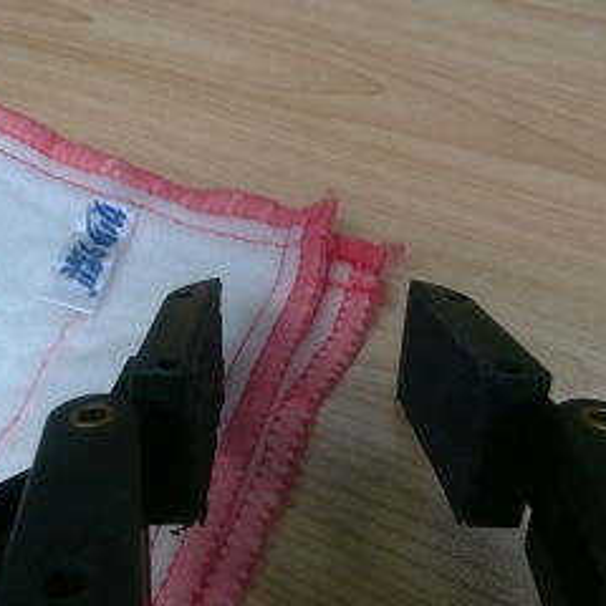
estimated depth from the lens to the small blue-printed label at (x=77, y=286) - 12 cm
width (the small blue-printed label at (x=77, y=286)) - 1 cm
